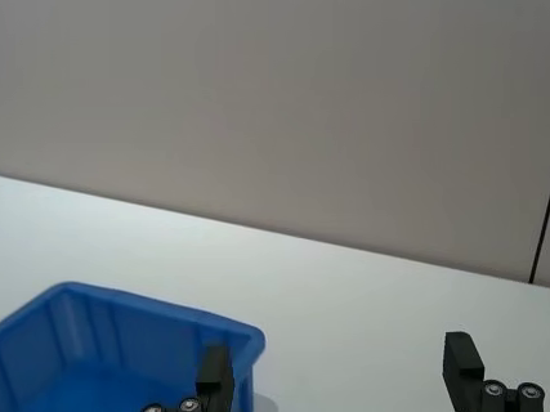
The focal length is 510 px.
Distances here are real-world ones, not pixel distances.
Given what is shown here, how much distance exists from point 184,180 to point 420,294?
33.6 cm

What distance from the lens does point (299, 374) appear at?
0.41m

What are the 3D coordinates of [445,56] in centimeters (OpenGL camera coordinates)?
(16.2, 14.3, -47.3)

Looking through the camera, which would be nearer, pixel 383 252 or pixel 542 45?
pixel 542 45

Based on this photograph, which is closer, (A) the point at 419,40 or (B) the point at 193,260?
(A) the point at 419,40

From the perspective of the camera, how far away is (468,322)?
0.46 m

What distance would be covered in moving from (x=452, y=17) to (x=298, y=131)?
0.657 feet

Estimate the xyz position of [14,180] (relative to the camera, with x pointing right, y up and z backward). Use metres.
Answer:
(-0.383, 0.036, -0.787)

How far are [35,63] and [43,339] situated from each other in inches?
17.48

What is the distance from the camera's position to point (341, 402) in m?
0.38

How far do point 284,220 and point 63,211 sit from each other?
29.4 centimetres

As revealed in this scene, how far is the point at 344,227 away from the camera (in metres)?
0.59

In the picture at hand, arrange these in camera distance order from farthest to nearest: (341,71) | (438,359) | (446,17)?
(341,71) → (446,17) → (438,359)

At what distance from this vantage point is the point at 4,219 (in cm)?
67.3

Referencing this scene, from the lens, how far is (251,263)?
56.6cm

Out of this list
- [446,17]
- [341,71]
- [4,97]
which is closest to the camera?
[446,17]

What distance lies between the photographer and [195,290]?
1.710 ft

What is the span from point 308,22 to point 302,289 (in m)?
0.27

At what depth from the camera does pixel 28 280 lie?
1.790ft

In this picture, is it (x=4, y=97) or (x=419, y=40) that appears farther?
(x=4, y=97)

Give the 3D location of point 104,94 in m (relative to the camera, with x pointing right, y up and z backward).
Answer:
(-0.214, 0.141, -0.670)

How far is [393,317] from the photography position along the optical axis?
1.540 feet

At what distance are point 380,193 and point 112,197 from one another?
0.39 metres
